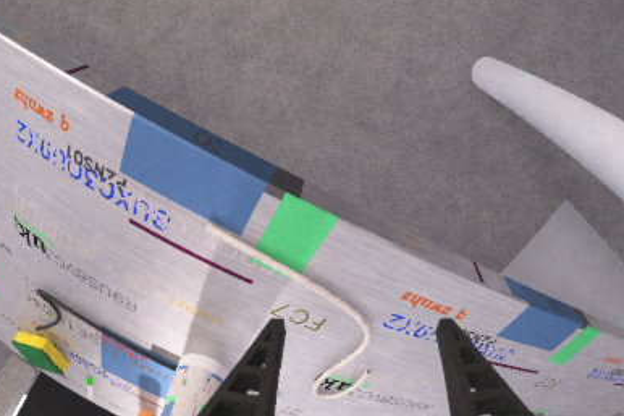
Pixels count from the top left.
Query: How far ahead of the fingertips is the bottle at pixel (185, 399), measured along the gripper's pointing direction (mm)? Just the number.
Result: 37
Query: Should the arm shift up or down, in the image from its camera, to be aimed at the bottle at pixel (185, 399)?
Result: down
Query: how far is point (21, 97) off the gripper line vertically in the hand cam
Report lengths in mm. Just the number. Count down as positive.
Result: -79
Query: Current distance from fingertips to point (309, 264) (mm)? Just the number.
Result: 116
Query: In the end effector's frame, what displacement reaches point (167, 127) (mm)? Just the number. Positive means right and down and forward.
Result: [-122, -46, 107]
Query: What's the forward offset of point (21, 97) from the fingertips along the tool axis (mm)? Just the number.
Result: 104
